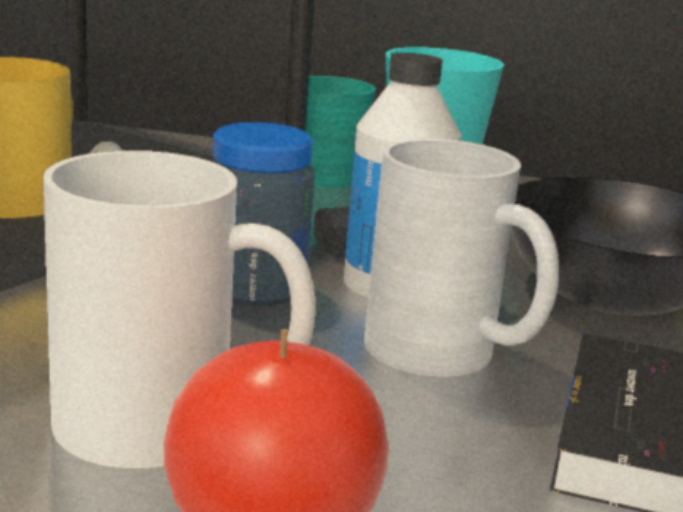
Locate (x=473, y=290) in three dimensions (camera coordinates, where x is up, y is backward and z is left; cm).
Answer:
(-1.7, -52.2, -6.6)

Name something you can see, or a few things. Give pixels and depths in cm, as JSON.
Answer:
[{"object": "jar", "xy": [268, 201], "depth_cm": 57.2}, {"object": "cup", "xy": [335, 126], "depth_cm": 79.8}, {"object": "mug", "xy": [3, 132], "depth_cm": 65.5}]

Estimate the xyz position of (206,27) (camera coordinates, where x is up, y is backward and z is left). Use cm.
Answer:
(23.7, -109.1, 13.9)

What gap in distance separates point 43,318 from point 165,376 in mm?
167

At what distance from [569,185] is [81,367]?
395mm

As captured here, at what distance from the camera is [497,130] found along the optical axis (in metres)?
1.075

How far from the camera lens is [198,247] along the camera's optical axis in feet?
1.349

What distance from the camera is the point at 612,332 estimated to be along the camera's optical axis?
60.5 cm

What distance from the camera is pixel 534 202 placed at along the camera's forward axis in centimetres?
69.2

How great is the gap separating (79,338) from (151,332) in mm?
30

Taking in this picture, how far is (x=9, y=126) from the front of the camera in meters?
0.655

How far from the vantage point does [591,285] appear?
0.597 meters

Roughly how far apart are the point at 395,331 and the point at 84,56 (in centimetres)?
48.7

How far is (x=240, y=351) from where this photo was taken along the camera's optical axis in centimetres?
37.8

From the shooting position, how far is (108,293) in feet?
1.334
